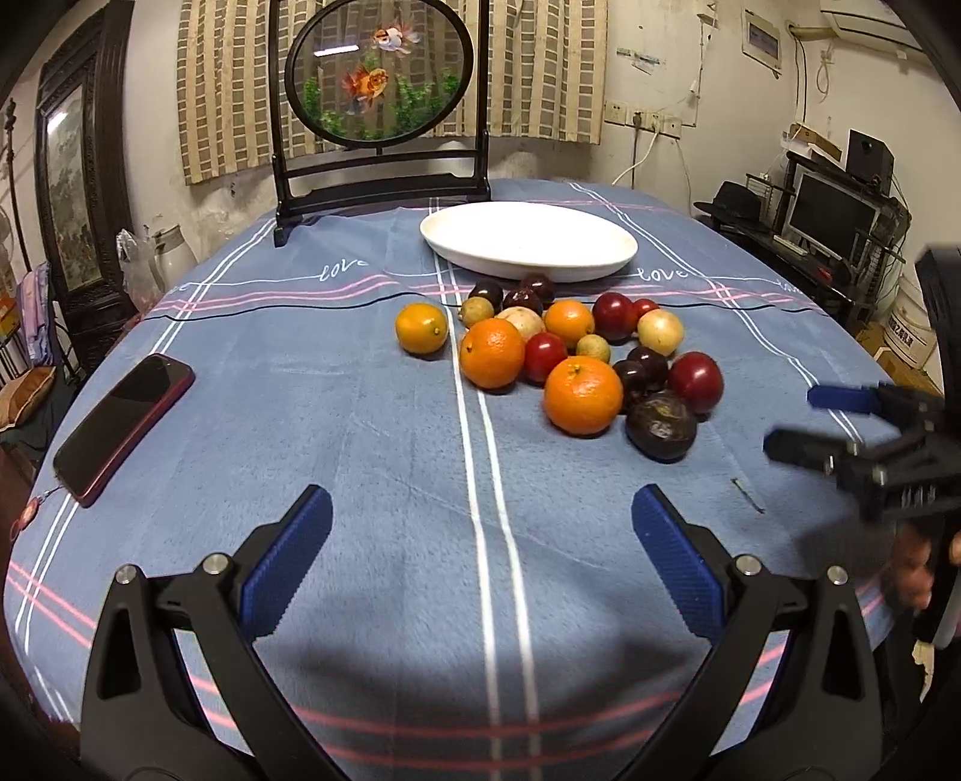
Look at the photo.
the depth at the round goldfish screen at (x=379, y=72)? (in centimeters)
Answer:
About 41.2 cm
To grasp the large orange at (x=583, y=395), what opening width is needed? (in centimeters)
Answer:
About 4.4 cm
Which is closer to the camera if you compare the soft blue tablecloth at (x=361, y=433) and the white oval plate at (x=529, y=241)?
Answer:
The soft blue tablecloth
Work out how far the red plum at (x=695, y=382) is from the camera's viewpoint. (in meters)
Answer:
About 0.203 m
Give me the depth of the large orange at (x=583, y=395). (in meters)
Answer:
About 0.191 m
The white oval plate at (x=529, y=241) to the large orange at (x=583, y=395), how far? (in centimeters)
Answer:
About 31.1 cm
